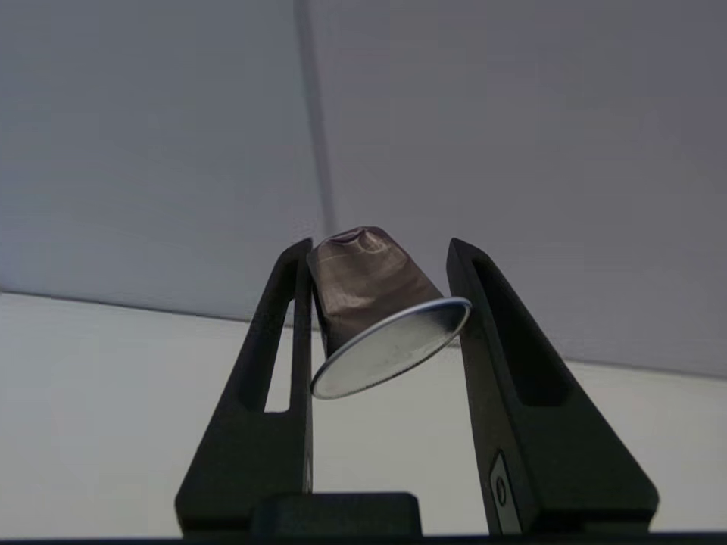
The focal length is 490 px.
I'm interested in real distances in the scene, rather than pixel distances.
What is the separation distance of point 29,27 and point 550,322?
1.402 ft

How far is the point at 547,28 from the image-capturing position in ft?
0.84

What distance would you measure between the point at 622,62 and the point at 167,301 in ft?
1.39

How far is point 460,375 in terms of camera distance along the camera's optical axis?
1.405 feet

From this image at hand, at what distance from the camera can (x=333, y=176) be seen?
0.34 metres

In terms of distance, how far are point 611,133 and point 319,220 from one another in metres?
0.20

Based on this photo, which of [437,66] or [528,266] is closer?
[437,66]

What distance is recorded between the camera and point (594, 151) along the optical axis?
11.66 inches

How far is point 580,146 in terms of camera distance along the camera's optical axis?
0.29 m

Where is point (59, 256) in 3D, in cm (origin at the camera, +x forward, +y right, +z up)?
(46.6, -29.8, 1.6)

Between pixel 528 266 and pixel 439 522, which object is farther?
pixel 528 266

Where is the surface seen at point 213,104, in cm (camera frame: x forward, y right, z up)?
(32.1, -9.9, 11.1)

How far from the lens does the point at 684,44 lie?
24.9 centimetres

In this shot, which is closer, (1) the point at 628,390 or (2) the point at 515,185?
(2) the point at 515,185

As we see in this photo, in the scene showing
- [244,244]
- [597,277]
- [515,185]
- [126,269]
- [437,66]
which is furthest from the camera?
[126,269]

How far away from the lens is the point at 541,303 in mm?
388

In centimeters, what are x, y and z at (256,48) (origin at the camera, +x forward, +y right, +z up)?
(29.1, -6.4, 13.4)

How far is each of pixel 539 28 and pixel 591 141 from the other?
0.07 meters

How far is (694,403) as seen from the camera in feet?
1.30

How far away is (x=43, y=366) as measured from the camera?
0.46m

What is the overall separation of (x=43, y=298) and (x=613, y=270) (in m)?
0.56

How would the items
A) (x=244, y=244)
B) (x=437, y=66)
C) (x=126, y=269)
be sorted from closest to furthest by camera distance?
(x=437, y=66) < (x=244, y=244) < (x=126, y=269)

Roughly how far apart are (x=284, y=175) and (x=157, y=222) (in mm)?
134
